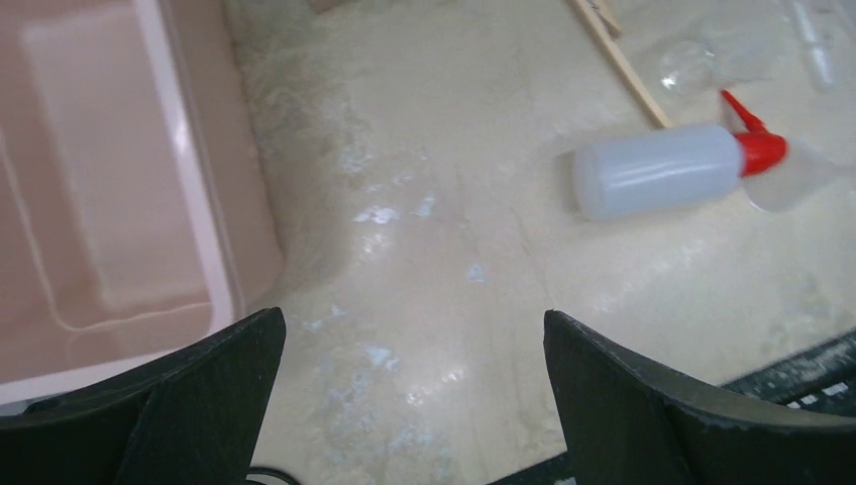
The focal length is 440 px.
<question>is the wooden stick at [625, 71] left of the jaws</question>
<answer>No</answer>
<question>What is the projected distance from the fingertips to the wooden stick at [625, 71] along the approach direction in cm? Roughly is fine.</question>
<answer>About 25 cm along the axis.</answer>
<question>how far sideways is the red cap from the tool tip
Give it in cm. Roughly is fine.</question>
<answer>Close to 25 cm right.</answer>
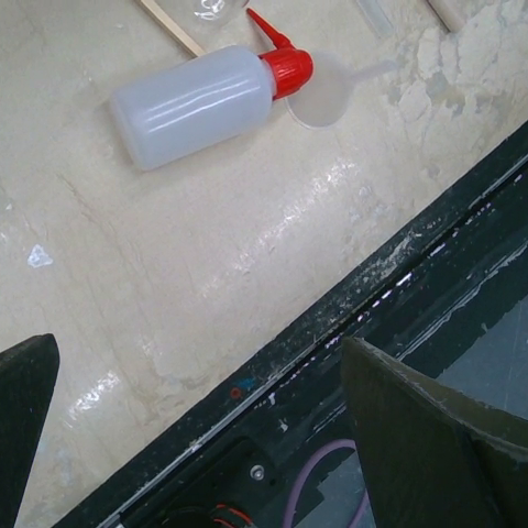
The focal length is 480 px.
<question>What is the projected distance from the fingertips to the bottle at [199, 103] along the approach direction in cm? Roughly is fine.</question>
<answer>About 21 cm along the axis.</answer>
